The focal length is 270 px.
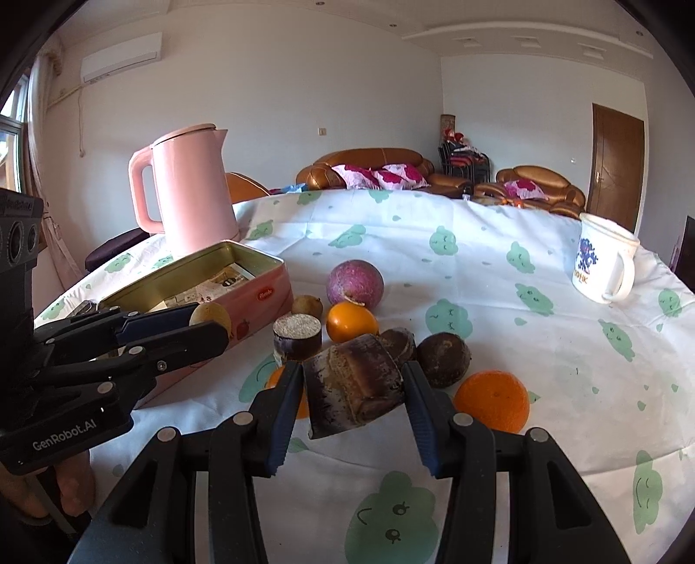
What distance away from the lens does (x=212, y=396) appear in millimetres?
170

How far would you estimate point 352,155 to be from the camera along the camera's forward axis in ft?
8.830

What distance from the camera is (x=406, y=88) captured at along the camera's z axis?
9.714ft

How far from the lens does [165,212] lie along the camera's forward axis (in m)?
0.362

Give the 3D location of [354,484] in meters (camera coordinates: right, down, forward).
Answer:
(0.002, 0.099, 0.118)

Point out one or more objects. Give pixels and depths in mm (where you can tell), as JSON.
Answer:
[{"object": "purple round fruit", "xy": [355, 284], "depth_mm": 223}, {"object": "tin", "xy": [260, 295], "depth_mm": 228}, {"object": "yellow-brown fruit", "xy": [210, 314], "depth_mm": 128}, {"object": "pink kettle", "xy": [191, 191], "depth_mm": 349}, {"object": "dark purple sugarcane chunk", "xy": [354, 386], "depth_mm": 99}, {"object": "white mug", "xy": [603, 264]}]

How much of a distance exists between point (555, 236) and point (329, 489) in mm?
445

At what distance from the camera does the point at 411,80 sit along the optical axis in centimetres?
293.0

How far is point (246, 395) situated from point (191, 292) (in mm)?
202

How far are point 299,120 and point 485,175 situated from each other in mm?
2850

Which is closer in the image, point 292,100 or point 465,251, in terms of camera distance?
point 465,251

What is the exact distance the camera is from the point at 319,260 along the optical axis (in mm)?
358

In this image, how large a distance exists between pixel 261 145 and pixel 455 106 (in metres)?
3.354

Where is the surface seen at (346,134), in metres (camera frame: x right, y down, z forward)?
(-0.047, -1.976, 2.761)

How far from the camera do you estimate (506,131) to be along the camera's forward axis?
295.8 centimetres

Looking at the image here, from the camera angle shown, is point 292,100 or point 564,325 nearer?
point 564,325

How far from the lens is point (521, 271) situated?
0.310 metres

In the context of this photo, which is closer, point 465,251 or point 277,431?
point 277,431
